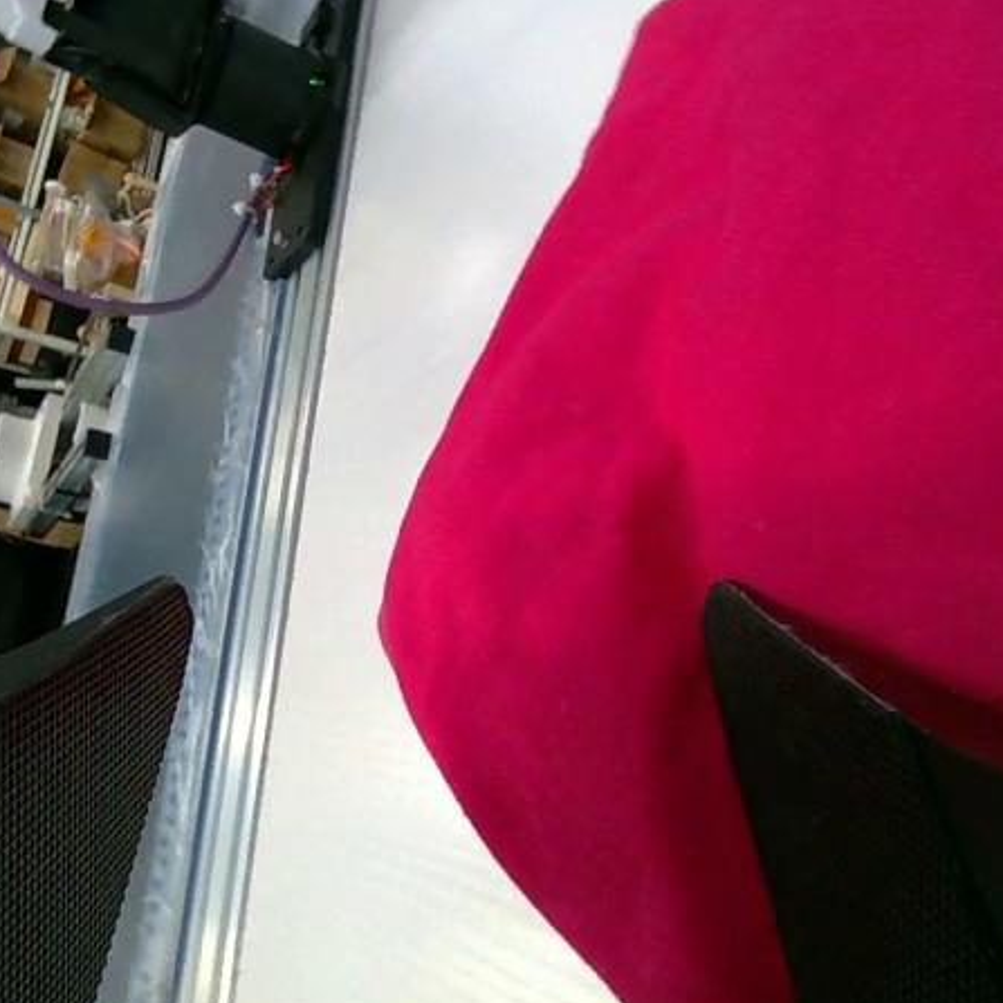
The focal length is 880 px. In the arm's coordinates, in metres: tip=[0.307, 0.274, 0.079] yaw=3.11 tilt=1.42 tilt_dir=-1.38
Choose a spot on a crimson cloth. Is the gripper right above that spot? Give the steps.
Crimson cloth: pixel (829, 348)
Where the gripper would land: (548, 624)
Offset right in the picture: about 0.061 m
Offset up in the picture: about 0.029 m
Picture right, in the arm's axes = (cos(yaw), sin(yaw)) = (cos(3.11), sin(3.11)) = (-1.000, 0.032)
Picture up, in the arm's axes = (-sin(yaw), cos(yaw)) = (-0.032, -1.000)
Move = offset right * picture right + offset up * picture up = 0.061 * (-1.000, 0.032) + 0.029 * (-0.032, -1.000) = (-0.062, -0.027) m
Goal = tip + move = (0.307, 0.274) + (-0.062, -0.027) = (0.245, 0.247) m
Distance to move = sqrt((-0.062)^2 + (-0.027)^2) = 0.068 m
Lined up (within 0.02 m)? 0.068 >= 0.02, so no
